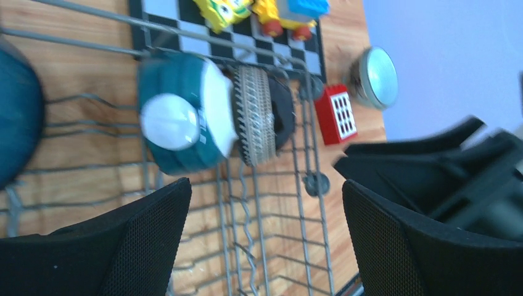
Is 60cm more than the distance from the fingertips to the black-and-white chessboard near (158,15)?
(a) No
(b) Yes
(b) Yes
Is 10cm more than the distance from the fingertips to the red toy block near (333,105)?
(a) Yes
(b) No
(b) No
